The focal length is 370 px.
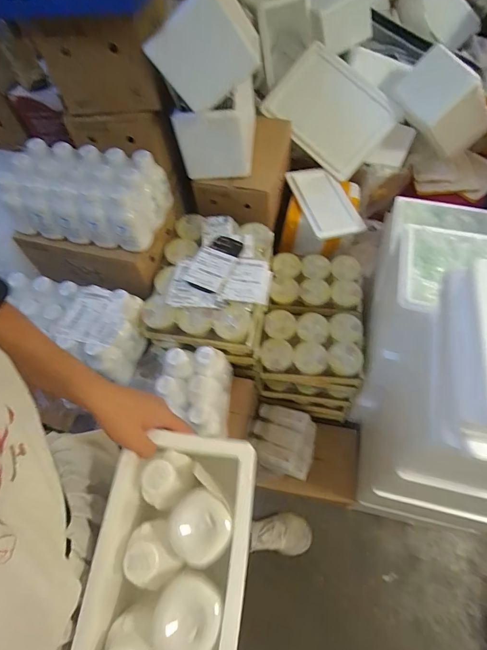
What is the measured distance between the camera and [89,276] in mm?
968

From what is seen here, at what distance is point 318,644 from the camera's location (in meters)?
1.12

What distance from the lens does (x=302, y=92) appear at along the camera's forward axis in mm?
1181

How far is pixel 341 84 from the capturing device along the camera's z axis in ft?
3.64

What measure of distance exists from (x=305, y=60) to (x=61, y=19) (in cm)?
74.9

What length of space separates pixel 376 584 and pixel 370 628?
0.357 ft

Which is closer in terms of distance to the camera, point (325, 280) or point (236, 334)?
point (236, 334)

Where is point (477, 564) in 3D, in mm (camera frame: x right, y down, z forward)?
(704, 713, 1123)

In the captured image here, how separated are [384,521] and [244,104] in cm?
130.1

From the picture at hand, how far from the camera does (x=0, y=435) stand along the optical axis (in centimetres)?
30.4

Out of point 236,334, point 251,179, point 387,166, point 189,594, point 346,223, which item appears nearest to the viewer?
point 189,594

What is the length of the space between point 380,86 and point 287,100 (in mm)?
303

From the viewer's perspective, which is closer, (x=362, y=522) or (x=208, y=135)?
(x=208, y=135)

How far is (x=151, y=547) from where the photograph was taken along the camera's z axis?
1.436ft

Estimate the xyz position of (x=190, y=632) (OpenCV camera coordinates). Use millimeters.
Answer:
(-54, 320, 411)

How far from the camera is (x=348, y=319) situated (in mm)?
990

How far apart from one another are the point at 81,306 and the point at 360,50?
1172 mm

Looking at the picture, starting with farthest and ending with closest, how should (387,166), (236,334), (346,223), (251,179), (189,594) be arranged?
1. (387,166)
2. (346,223)
3. (251,179)
4. (236,334)
5. (189,594)

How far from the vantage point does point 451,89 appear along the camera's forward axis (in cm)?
98.2

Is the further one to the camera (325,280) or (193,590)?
(325,280)

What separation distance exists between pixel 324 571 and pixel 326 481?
0.32 m

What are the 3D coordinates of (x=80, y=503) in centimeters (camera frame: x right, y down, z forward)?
(-19.6, 21.4, 47.0)

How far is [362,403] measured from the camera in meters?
1.04
